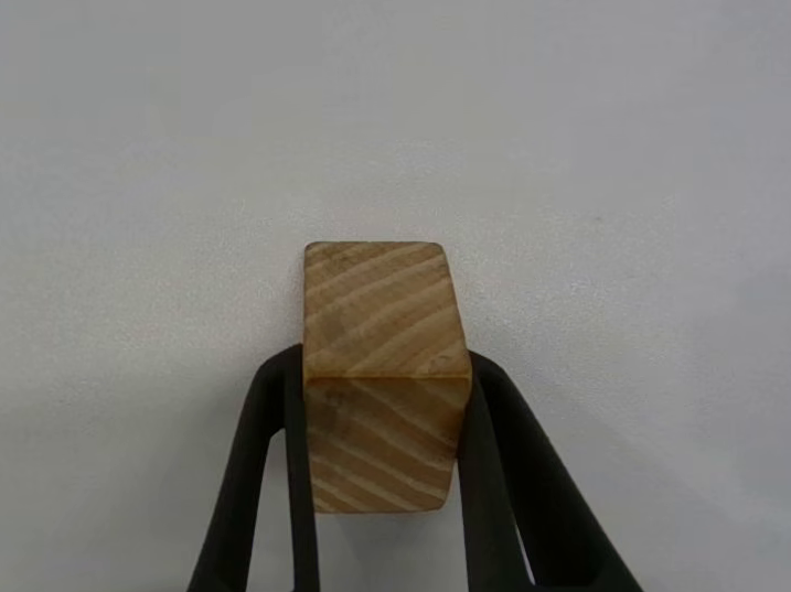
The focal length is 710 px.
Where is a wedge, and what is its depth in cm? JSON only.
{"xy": [382, 377], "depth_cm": 10.1}
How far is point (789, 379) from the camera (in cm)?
13.3
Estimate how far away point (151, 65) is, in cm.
12.6
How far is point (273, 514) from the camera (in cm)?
12.8
